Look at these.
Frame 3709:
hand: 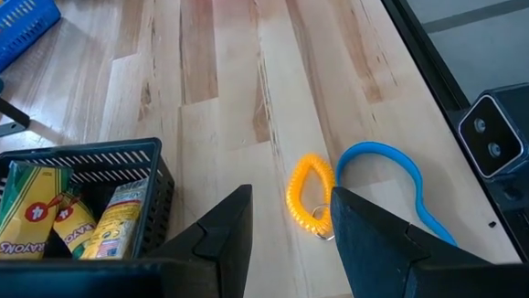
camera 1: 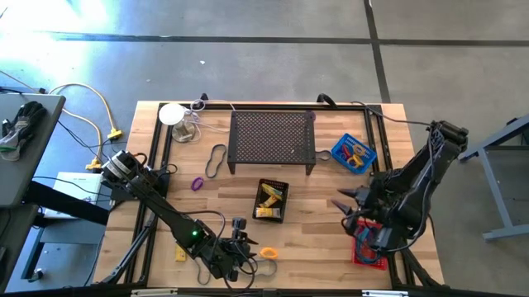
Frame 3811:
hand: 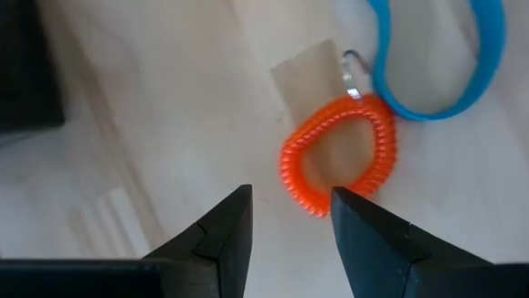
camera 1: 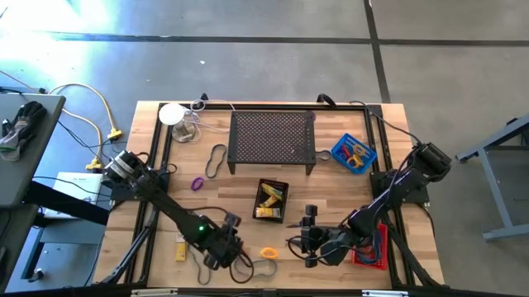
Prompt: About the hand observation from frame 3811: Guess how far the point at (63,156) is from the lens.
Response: That's 15.8 cm.

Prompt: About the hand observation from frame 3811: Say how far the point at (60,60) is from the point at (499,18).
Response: Estimated: 20.7 cm.

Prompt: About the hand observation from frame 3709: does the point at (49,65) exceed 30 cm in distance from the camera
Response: yes

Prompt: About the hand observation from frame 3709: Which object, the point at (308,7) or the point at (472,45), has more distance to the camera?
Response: The point at (472,45), I'd say.

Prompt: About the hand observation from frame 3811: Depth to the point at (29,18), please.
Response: The camera is 14.6 cm from the point at (29,18).

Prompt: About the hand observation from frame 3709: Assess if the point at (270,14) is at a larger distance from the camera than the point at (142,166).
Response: yes

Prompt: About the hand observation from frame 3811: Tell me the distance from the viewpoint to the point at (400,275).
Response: Approximately 6.1 cm.

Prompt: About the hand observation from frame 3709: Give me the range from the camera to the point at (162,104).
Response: The camera is 30.7 cm from the point at (162,104).

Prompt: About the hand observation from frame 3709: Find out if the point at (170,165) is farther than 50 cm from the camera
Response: no

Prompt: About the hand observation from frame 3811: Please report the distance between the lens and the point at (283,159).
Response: Close to 13.5 cm.

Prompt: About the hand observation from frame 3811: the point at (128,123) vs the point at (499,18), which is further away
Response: The point at (128,123), I'd say.

